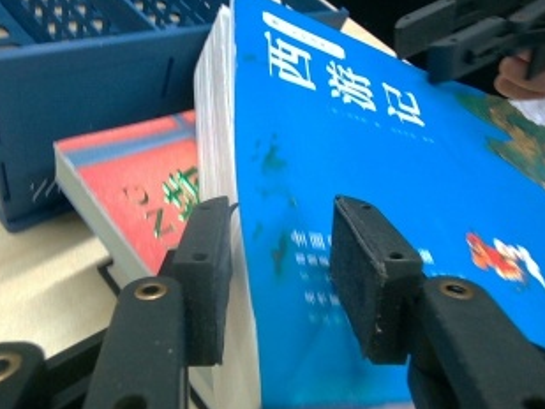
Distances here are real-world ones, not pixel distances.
Q: Work out how far the spot at pixel <11, 74> is from the spot at pixel <392, 282>. Roughly is fine.
A: From the spot at pixel <11, 74> to the spot at pixel <392, 282> it is 14cm.
Q: Are the camera and the spot at pixel <187, 136> less than 38cm apart?
A: yes
Q: distance camera the spot at pixel <233, 263>
Roughly is fine.
A: The range from the camera to the spot at pixel <233, 263> is 9cm.
Q: Which is the far one, the spot at pixel <392, 282> or the spot at pixel <60, 129>?
A: Depth comparison of the spot at pixel <392, 282> and the spot at pixel <60, 129>: the farther is the spot at pixel <60, 129>.
